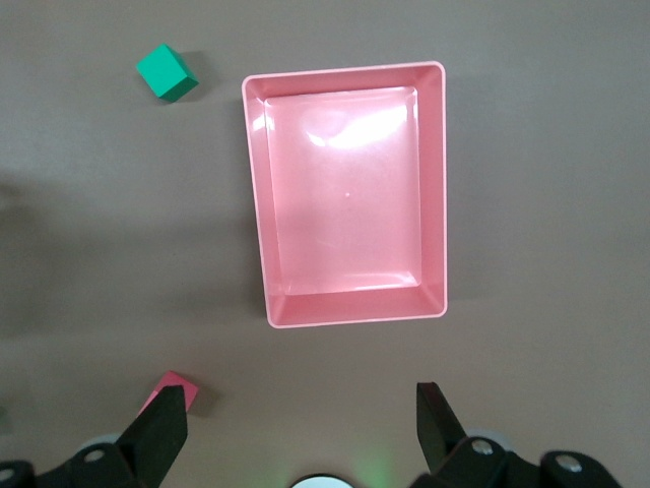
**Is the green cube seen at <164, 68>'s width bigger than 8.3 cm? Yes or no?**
No

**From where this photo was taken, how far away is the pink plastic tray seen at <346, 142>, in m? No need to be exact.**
0.57 m

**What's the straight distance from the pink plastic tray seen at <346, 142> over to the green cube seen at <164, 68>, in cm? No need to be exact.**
26 cm

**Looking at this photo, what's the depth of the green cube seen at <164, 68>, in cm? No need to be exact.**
50 cm

